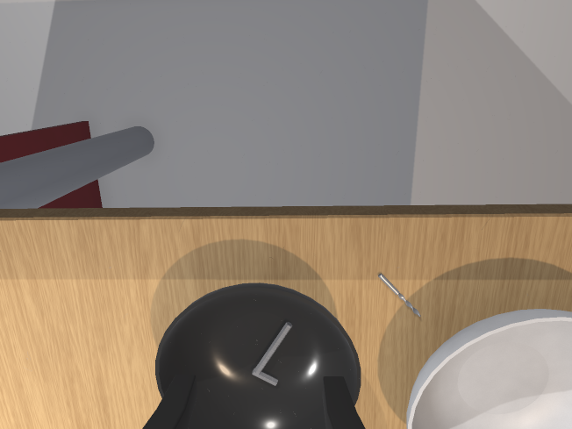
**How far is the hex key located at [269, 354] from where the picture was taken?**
Roughly 36.0 centimeters

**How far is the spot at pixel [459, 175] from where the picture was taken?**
Roughly 122.1 centimeters

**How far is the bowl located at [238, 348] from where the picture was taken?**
Roughly 36.7 centimeters

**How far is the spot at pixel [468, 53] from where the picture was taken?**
Roughly 111.8 centimeters

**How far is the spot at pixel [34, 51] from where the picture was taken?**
Roughly 113.5 centimeters

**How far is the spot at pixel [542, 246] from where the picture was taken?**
Roughly 33.5 centimeters

